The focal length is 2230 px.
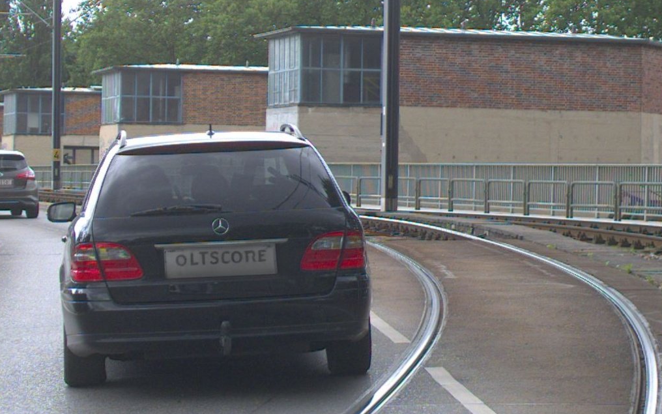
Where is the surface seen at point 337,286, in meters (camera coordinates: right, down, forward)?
(0.04, 0.40, 11.32)

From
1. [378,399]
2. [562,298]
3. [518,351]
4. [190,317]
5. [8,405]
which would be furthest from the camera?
[562,298]

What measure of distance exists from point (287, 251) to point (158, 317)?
0.73 m

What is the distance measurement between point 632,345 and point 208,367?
17.4 feet

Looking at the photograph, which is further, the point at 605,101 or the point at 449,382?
the point at 605,101

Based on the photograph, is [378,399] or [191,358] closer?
[191,358]

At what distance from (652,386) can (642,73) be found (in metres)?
61.9

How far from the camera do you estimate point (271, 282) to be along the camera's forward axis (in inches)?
443

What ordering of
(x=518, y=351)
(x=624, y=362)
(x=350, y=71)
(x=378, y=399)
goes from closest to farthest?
1. (x=378, y=399)
2. (x=624, y=362)
3. (x=518, y=351)
4. (x=350, y=71)

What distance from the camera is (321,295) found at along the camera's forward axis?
11.2 metres

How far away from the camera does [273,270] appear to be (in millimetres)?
11120

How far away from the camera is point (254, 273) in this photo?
11.2m

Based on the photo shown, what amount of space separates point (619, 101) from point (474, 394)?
6176 cm

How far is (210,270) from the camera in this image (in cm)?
1119

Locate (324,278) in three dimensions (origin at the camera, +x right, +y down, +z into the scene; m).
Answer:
(-0.03, 0.36, 11.25)

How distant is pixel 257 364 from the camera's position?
11.1m

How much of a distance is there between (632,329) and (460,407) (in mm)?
4845

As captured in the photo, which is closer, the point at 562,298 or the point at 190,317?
the point at 190,317

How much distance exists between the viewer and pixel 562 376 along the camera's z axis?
45.7 ft

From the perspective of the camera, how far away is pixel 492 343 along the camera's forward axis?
52.6 ft

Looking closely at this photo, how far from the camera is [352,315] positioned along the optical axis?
11257 millimetres

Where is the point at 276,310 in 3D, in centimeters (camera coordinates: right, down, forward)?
(-28, 52, 1134)

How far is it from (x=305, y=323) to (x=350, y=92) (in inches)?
2382
